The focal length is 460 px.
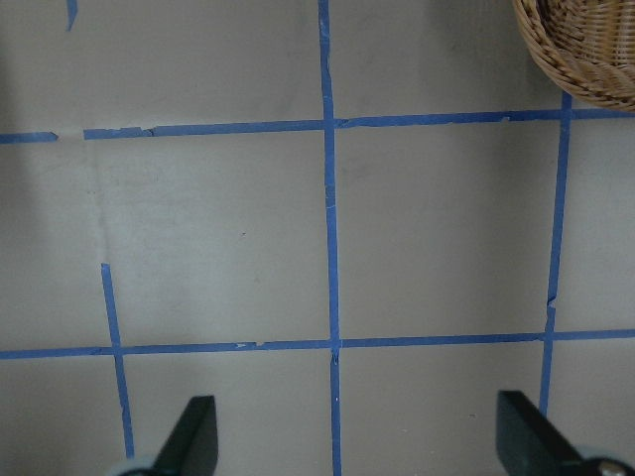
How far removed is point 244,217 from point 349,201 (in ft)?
0.364

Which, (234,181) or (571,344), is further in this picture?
(571,344)

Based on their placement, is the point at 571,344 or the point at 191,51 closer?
the point at 191,51

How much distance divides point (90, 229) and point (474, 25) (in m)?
0.438

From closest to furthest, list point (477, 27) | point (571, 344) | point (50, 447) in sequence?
point (477, 27) → point (571, 344) → point (50, 447)

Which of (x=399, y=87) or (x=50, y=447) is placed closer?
(x=399, y=87)

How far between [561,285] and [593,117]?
175 mm

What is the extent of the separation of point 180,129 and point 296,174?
124 millimetres

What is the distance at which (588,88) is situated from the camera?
384mm

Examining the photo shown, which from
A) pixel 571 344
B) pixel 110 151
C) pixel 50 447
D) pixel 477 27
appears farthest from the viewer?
pixel 50 447

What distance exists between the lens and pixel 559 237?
484mm

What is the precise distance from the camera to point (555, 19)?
42.9 centimetres

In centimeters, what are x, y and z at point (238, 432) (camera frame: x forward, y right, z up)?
(53.9, -9.5, -22.8)

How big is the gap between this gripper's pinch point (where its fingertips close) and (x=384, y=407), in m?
0.398

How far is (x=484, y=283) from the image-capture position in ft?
1.626

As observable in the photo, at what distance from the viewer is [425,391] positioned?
52.4 centimetres

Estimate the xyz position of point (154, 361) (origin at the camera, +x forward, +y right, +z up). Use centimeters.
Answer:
(52.0, -18.6, -13.9)

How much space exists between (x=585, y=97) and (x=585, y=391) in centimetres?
33.1

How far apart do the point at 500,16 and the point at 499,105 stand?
3.24 inches

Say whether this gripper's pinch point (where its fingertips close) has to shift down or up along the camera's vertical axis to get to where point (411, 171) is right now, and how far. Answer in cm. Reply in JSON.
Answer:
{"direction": "up", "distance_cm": 12.6}

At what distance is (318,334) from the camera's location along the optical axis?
0.511 meters

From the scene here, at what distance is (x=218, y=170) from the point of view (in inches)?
18.59

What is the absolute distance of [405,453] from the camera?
54.3cm

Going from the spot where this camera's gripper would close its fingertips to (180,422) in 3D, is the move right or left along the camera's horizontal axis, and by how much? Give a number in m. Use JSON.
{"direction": "left", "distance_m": 0.050}

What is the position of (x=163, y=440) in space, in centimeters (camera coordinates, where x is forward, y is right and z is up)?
(54.2, -18.4, -23.9)

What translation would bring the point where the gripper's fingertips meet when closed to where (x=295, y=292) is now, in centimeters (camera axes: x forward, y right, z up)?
(34.0, -3.8, -0.1)

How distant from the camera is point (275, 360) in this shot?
1.699 ft
